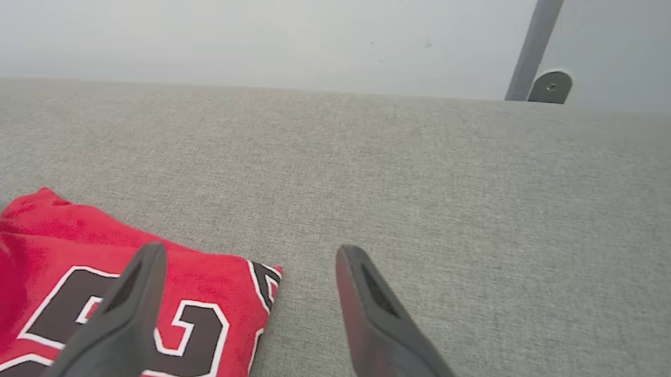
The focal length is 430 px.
Comparing the surface at [3, 330] and the surface at [527, 16], the more distant object is the surface at [527, 16].
From the viewpoint of this photo, the surface at [543, 116] is 36.5 centimetres away.
Relative to the camera, the surface at [45, 94] sits at a depth of 39.6 centimetres.
Looking through the camera, the surface at [86, 291] is about 17.2 centimetres away.
The surface at [65, 58] is at a depth of 60.8 centimetres.
The surface at [256, 323] appears at a camera distance of 18.5 centimetres.
The surface at [3, 330] and the surface at [86, 291] are 3.6 centimetres apart.
